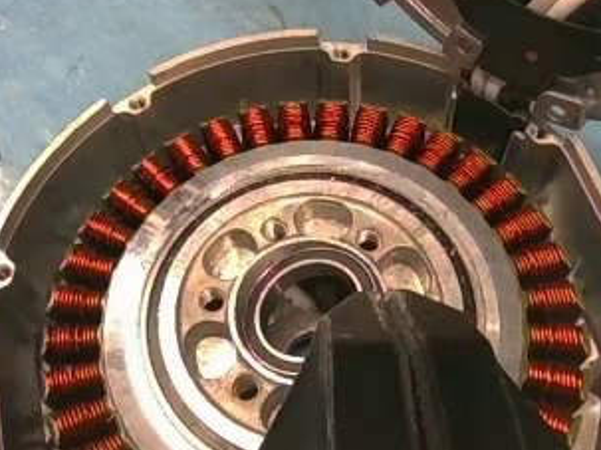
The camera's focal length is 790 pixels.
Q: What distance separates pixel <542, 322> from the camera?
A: 11 cm.
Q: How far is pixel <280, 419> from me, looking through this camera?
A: 7 cm.
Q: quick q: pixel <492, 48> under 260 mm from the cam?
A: Yes.
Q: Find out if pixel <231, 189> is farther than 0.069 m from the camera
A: Yes.
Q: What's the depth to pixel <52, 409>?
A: 11 cm.
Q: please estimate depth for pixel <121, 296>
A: 11 cm.
